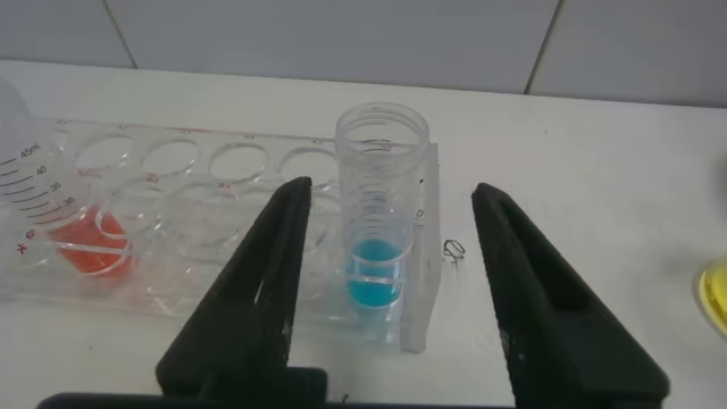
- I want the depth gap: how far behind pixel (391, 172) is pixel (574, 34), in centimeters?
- 18.7 cm
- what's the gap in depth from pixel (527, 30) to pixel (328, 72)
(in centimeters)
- 5.2 cm
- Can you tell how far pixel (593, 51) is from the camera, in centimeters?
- 31.8 cm
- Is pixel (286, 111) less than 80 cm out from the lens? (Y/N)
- Y
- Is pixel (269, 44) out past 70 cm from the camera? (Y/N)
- N
